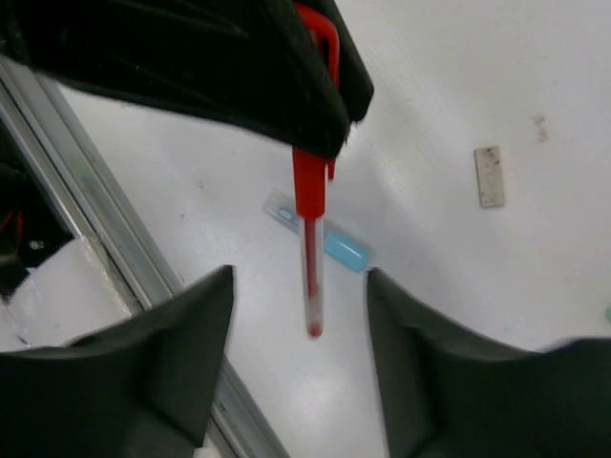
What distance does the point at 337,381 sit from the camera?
378 millimetres

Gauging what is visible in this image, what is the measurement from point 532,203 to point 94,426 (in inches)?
14.57

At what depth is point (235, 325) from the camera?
0.40m

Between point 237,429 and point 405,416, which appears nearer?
point 405,416

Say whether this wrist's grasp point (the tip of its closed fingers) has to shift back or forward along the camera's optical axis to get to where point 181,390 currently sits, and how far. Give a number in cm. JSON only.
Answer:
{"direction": "back", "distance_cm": 5.3}

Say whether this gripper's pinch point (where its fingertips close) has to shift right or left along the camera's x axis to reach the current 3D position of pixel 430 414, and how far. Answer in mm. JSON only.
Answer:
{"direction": "right", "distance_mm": 28}

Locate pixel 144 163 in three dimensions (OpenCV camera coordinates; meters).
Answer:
(-0.190, -0.070, 0.418)

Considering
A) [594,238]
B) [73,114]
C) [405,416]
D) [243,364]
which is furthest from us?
[73,114]

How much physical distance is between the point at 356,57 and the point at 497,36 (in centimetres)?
31.7

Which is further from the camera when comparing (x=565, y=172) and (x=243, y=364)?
(x=243, y=364)

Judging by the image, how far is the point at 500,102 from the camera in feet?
1.13

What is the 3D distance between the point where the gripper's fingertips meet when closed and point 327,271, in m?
0.23

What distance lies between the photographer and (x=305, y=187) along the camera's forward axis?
0.12m

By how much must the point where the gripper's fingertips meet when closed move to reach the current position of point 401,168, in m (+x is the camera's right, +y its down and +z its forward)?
(0.091, -0.075, 0.214)

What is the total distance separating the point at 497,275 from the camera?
34.7cm

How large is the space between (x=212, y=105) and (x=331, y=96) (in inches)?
1.24

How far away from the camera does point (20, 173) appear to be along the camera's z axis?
1.420 feet

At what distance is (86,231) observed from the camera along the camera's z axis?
0.43 m

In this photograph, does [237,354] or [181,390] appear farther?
[237,354]

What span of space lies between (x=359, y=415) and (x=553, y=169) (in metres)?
0.30

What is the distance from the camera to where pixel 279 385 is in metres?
0.39

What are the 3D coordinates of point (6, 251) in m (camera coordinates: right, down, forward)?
(-0.367, 0.030, 0.442)

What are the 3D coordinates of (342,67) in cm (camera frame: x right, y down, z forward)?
(0.8, -4.4, 10.2)

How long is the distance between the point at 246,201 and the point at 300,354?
0.550ft

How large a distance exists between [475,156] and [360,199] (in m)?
0.11

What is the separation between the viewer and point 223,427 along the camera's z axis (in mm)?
403

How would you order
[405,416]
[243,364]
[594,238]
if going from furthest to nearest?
[243,364] → [594,238] → [405,416]
